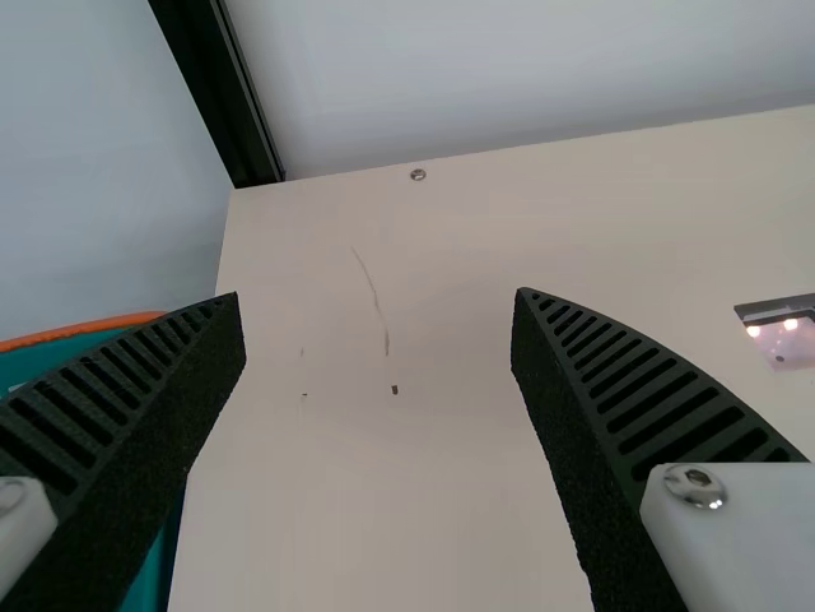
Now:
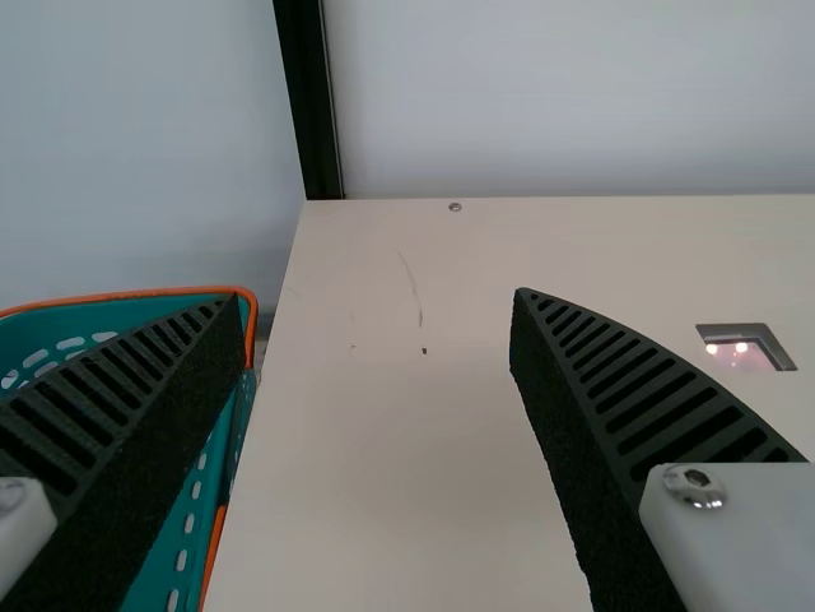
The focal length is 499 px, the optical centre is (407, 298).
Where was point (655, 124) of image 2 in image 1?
[656, 33]
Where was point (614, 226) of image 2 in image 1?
[615, 177]
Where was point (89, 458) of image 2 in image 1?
on the gripper
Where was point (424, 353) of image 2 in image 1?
[395, 393]
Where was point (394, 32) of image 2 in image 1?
out of view
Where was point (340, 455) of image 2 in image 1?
[301, 557]
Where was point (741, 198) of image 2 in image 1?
[768, 116]
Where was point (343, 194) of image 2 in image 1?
[279, 173]
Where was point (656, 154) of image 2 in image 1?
[659, 72]
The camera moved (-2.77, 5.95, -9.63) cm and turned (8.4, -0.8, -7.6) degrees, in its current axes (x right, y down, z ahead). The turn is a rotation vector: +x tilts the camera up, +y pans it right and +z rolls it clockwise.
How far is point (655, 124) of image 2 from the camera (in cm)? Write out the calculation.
Same point in image 1: (656, 33)
Lens distortion: small
Without the rotation = (656, 33) rotated by (-8.4, 0.8, 7.6) degrees = (676, 152)
Disparity in y = 152 - 124 = 28 px
Pixels from centre = 152 - 298 = -146 px
Depth = (focal length × move down - pixels from centre × move ahead) / disparity = (499 × 5.95 - (-146) × (-9.63)) / 28 = (2969.05 - 1405.98) / 28 = 1563.07 / 28 = 55.8 cm
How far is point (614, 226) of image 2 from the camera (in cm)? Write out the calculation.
Same point in image 1: (615, 177)
Lens distortion: small
Without the rotation = (615, 177) rotated by (-8.4, 0.8, 7.6) degrees = (628, 280)
Disparity in y = 280 - 226 = 54 px
Pixels from centre = 280 - 298 = -18 px
Depth = (focal length × move down - pixels from centre × move ahead) / disparity = (499 × 5.95 - (-18) × (-9.63)) / 54 = (2969.05 - 173.34) / 54 = 2795.71 / 54 = 51.8 cm
